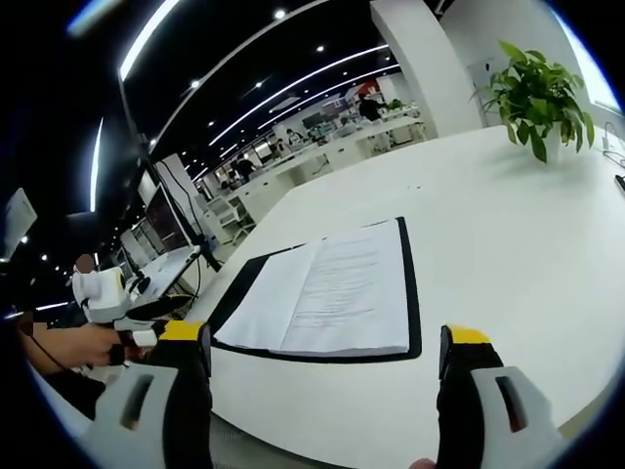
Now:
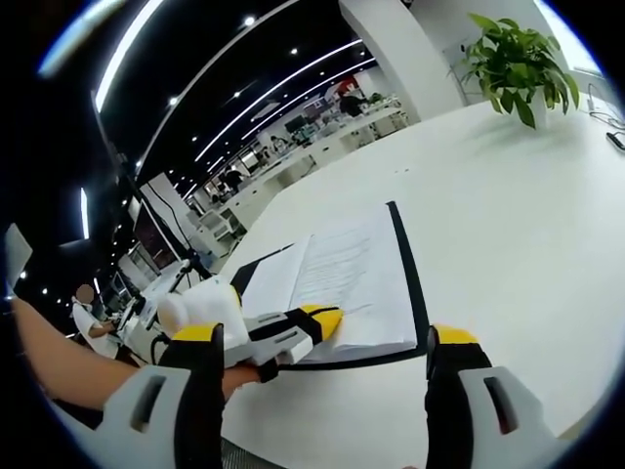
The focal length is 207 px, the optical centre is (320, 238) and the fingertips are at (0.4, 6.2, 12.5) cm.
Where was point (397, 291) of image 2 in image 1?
[397, 300]
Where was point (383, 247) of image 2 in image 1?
[388, 259]
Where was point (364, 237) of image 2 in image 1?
[373, 248]
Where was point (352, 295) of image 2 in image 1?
[356, 299]
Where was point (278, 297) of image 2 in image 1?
[286, 293]
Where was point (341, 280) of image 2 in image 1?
[347, 285]
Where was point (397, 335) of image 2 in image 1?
[393, 338]
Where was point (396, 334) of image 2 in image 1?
[393, 338]
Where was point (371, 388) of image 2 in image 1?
[367, 382]
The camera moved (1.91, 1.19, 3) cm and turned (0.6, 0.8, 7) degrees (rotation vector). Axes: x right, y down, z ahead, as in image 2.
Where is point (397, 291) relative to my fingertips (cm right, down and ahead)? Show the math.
Same point in image 1: (397, 300)
Lens distortion: small
Corrected for the turn = (397, 300) rotated by (-0.6, -0.8, -7) degrees = (401, 292)
Disparity in x = 401 - 397 = 4 px, too small to triangulate
Estimated depth ≈ 22.9 cm
Right of the camera ≈ 9.2 cm
Down from the camera ≈ 6.3 cm
Offset = (right, down, depth) - fingertips = (9.2, 6.3, 22.9) - (0.4, 6.2, 12.5) = (8.8, 0.1, 10.4) cm
Between the fingers? no
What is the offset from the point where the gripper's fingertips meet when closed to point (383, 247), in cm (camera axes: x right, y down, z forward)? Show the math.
Same point in image 1: (388, 259)
Lens distortion: small
Corrected for the turn = (388, 259) rotated by (-0.6, -0.8, -7) degrees = (387, 253)
Disparity in y = 253 - 247 = 6 px, too small to triangulate
Estimated depth ≈ 30.9 cm
Right of the camera ≈ 9.7 cm
Down from the camera ≈ 1.4 cm
Offset = (right, down, depth) - fingertips = (9.7, 1.4, 30.9) - (0.4, 6.2, 12.5) = (9.3, -4.8, 18.4) cm
Between the fingers? no
